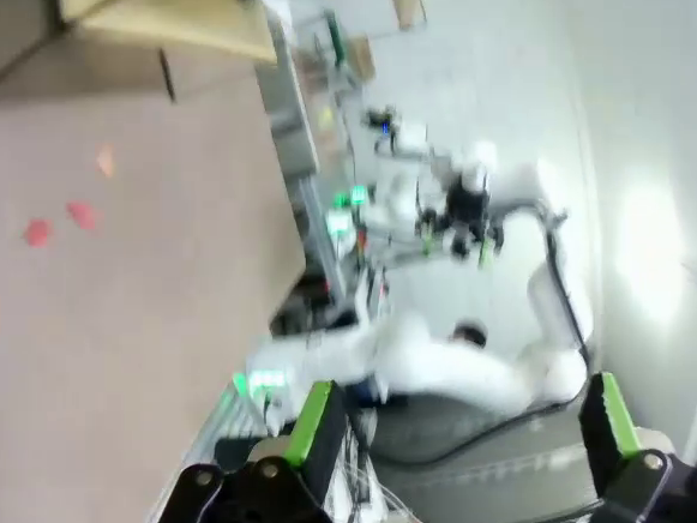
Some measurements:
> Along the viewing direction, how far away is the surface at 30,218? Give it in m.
About 0.35 m.
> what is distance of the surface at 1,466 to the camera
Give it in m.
About 0.24 m.
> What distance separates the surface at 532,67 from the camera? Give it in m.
About 2.42 m.
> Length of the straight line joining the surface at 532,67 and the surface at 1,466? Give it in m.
About 2.97 m.
